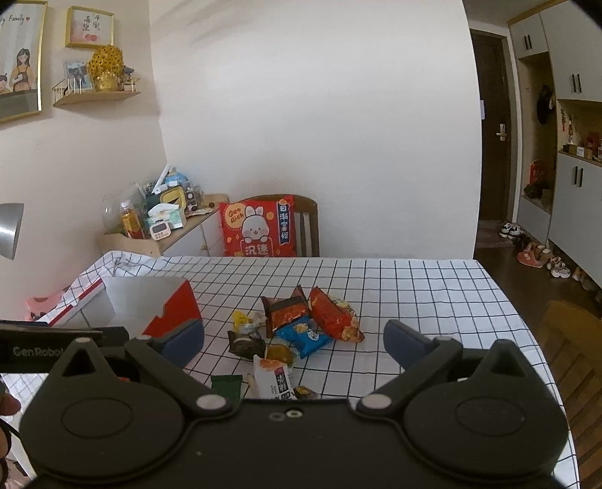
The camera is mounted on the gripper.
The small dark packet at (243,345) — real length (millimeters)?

59 millimeters or so.

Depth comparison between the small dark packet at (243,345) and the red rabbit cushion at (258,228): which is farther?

It's the red rabbit cushion.

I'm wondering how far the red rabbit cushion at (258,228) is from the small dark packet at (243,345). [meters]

Around 0.876 meters.

